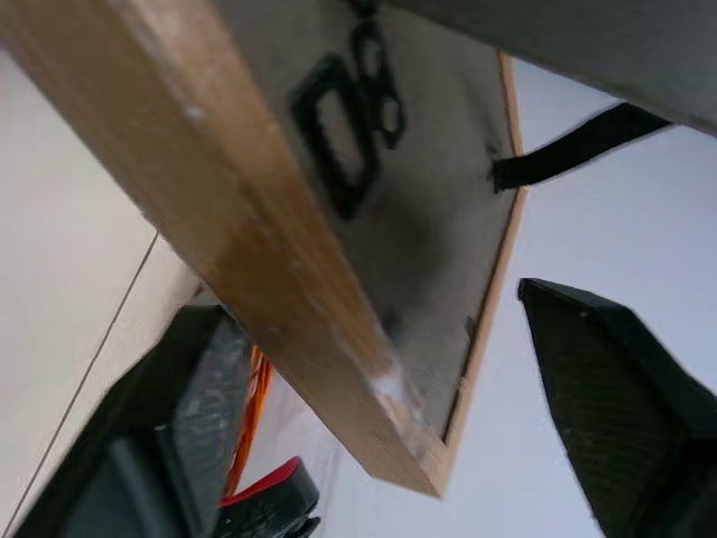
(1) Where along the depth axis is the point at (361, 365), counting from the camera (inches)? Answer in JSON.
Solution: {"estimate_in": 3}
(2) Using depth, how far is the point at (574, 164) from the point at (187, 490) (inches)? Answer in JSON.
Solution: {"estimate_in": 5}
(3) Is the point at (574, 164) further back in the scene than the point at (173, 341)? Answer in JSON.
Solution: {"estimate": true}
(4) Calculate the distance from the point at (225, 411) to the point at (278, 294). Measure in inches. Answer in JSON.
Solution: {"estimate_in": 1}
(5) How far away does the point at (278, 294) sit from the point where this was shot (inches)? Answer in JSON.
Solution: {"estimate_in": 3}
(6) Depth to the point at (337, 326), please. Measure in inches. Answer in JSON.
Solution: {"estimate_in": 3}
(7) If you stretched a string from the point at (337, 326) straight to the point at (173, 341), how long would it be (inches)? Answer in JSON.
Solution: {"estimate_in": 1}
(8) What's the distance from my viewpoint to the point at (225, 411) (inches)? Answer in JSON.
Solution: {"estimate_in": 3}
